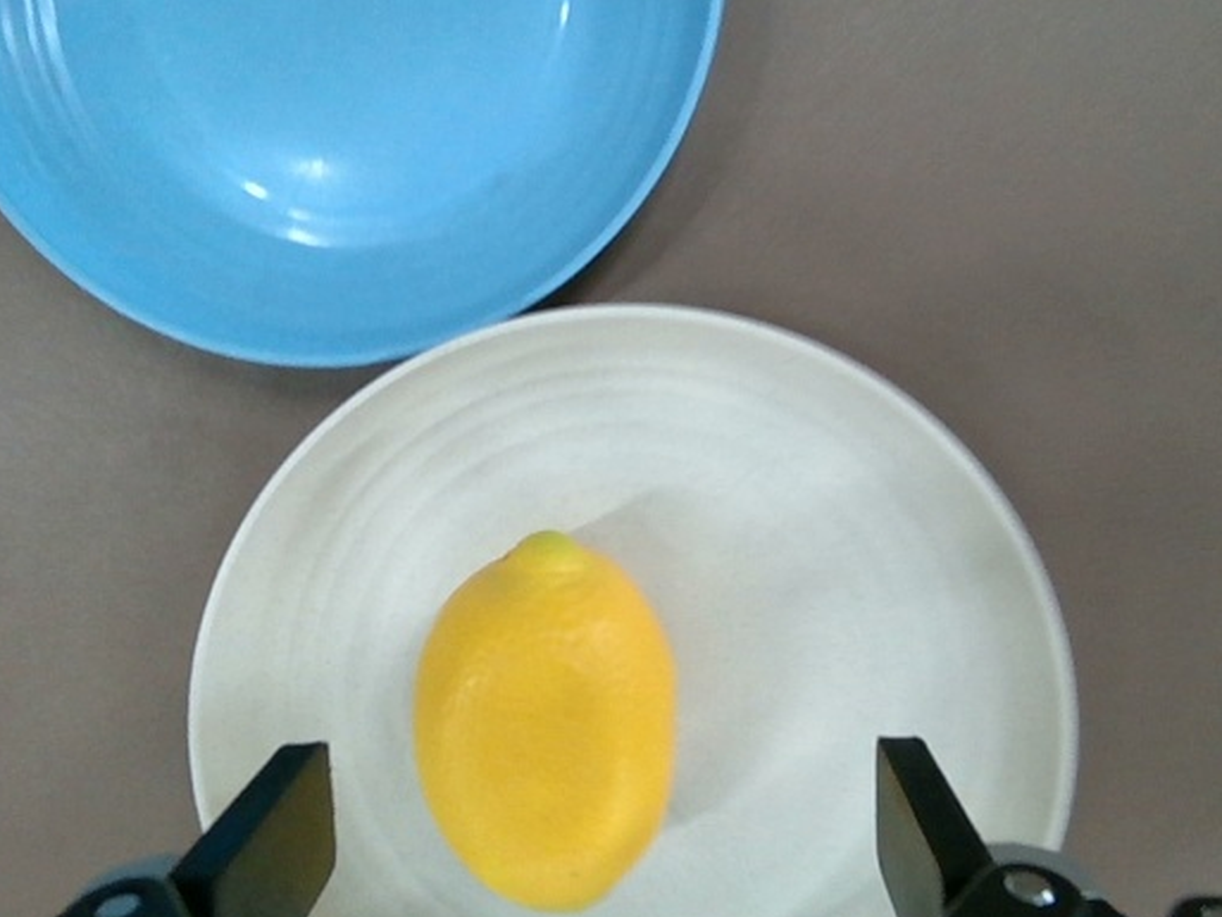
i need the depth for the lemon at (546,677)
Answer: It's 20.1cm away.
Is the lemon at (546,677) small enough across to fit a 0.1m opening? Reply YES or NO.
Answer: YES
